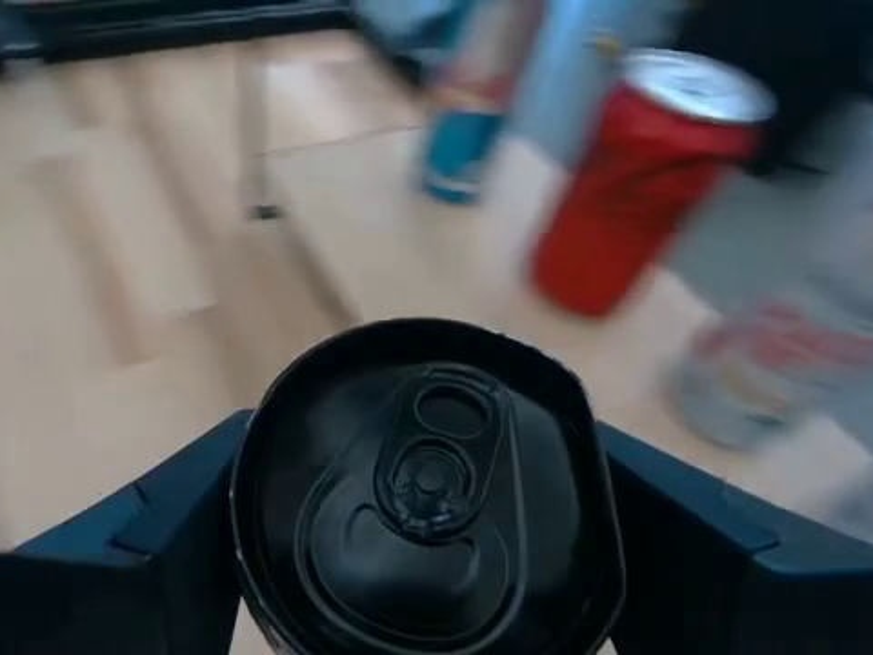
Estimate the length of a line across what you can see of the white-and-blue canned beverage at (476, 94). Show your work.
True span: about 4.2 cm
Edges: (437, 79), (508, 106)
Span in the image = sqrt((508 - 437)^2 + (106 - 79)^2) = 76 px
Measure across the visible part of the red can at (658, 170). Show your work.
True span: about 12.9 cm
Edges: (589, 316), (711, 60)
Span in the image = sqrt((711 - 589)^2 + (316 - 60)^2) = 284 px
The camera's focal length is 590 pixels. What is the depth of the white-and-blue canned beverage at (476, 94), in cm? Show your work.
Distance from the camera = focal length * true span / span in the image = 590 * 4.2 / 76 = 32.6 cm
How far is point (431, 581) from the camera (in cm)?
7.3
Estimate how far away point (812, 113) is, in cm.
191.0
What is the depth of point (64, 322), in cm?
33.4
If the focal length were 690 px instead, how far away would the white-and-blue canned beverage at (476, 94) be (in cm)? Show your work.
Distance from the camera = focal length * true span / span in the image = 690 * 4.2 / 76 = 38.1 cm
